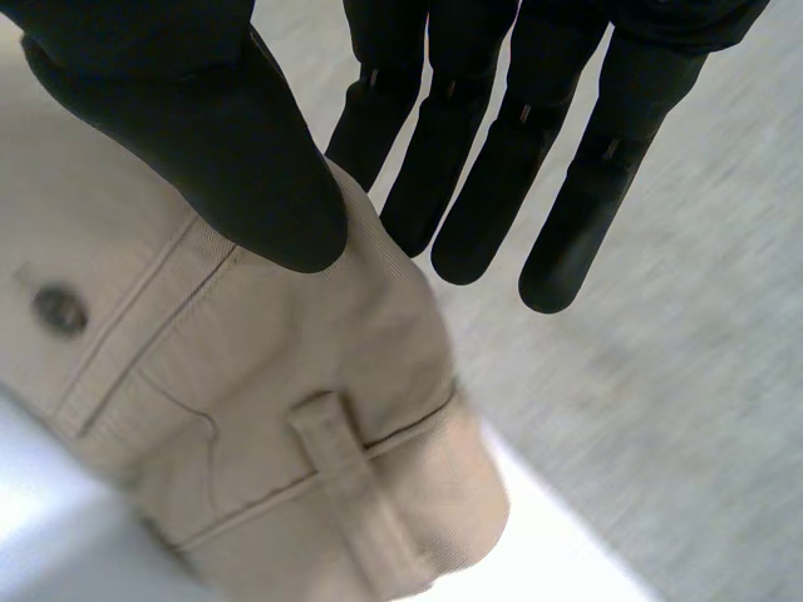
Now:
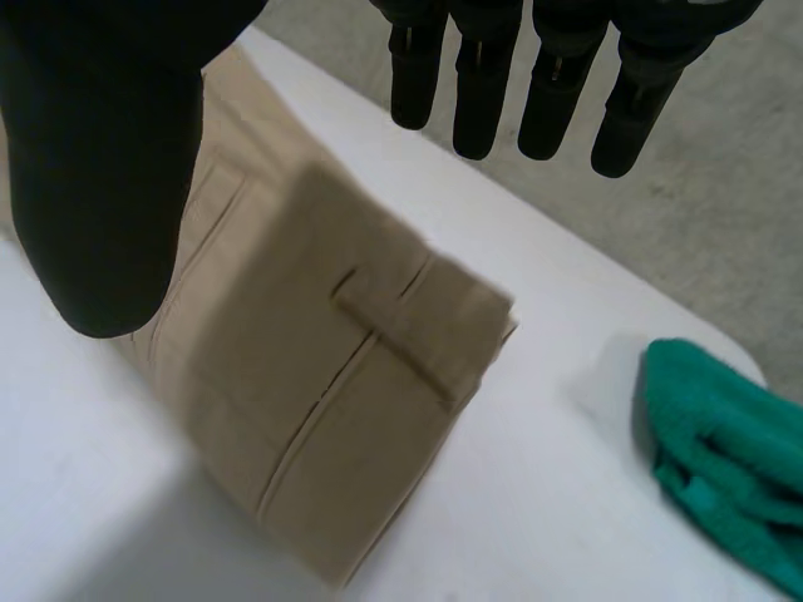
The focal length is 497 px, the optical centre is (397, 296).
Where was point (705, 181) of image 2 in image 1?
[642, 400]
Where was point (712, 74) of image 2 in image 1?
[658, 287]
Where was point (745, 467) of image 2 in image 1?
out of view
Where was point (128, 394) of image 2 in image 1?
out of view
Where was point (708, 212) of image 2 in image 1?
[642, 437]
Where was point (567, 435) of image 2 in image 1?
out of view
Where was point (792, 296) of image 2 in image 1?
[729, 562]
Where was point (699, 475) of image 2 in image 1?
out of view
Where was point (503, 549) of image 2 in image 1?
out of view
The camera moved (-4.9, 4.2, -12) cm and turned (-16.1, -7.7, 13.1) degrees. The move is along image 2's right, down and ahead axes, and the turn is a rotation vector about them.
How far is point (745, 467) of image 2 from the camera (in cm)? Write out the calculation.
Match in image 1: out of view, so can't triangulate
Depth by eye ~ 30.7 cm
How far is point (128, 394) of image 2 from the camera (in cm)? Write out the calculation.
Match in image 1: out of view, so can't triangulate
Depth by eye ~ 22.0 cm
